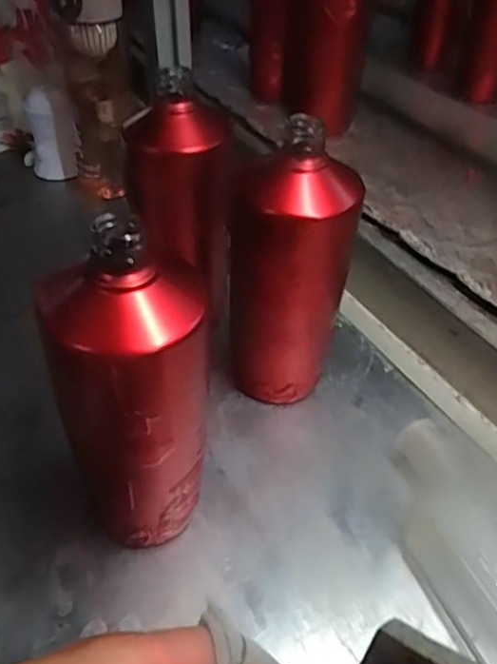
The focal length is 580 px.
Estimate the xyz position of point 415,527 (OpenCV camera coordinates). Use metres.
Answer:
(0.105, 0.123, 0.370)

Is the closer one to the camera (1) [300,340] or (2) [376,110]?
(1) [300,340]

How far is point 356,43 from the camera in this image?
2.510 feet

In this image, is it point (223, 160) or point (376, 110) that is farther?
point (376, 110)

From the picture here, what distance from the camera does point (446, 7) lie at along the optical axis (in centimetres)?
93.3

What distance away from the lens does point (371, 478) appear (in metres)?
0.430

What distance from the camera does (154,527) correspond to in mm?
356

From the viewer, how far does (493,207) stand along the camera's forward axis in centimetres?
70.6

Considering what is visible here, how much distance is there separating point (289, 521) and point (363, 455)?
0.082m

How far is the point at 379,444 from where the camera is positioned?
17.79 inches

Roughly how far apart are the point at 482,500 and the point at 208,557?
0.576 ft

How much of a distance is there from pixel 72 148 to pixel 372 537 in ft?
1.959

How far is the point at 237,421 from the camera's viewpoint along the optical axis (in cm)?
45.8

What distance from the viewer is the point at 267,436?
453mm

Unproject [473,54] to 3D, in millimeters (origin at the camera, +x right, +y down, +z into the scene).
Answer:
(336, -414, 888)

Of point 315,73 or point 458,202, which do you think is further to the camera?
point 315,73

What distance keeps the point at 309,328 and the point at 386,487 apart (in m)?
0.127

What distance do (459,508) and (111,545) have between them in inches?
8.69

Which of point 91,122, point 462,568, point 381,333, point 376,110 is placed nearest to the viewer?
point 462,568

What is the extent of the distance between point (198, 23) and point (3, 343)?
33.04 inches

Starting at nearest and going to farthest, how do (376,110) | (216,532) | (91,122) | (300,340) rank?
(216,532), (300,340), (91,122), (376,110)

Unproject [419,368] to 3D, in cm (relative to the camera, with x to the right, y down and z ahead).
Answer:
(16.3, 3.5, 56.3)

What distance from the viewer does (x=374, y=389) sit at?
1.614ft
